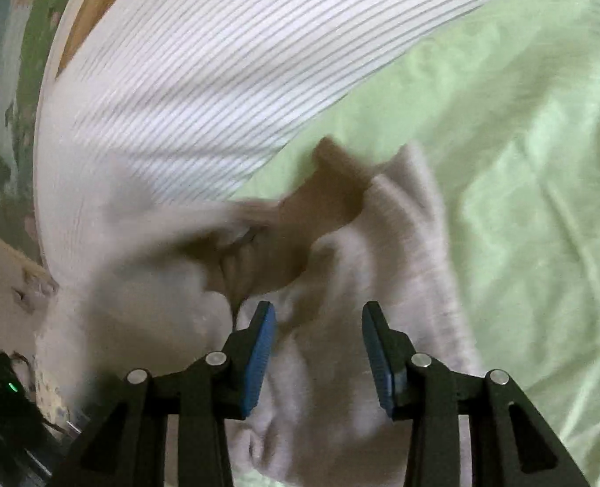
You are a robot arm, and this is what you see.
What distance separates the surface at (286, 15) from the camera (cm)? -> About 18.5 cm from the camera.
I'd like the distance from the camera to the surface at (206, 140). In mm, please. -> Around 288 mm.
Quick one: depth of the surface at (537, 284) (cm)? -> It's about 10.4 cm away.
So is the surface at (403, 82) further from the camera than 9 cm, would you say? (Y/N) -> Y
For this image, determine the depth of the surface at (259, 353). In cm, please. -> About 9.3 cm from the camera.
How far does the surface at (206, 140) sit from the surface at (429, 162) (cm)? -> About 24.0 cm, straight-line.
